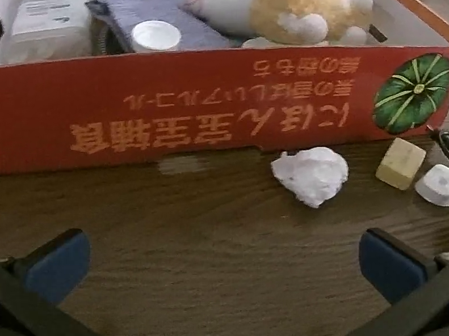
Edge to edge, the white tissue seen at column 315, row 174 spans 3.0 cm.
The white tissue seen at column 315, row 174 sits 21.1 cm from the camera.
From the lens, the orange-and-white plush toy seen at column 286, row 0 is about 25.6 cm away.
